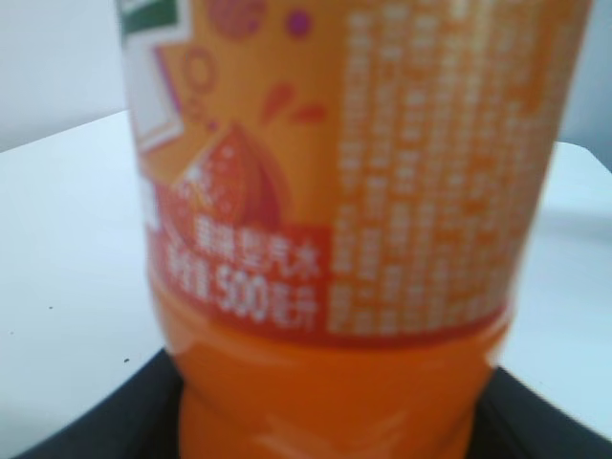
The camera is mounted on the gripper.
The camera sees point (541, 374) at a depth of sixteen centimetres.
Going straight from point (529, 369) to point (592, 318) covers five centimetres.
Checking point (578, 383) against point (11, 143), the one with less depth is point (578, 383).
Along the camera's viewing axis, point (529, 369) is sixteen centimetres out.
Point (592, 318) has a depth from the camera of eighteen centimetres.
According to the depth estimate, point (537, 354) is seventeen centimetres from the camera.
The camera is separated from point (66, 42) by forty-three centimetres.
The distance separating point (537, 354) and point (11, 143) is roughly forty-five centimetres.
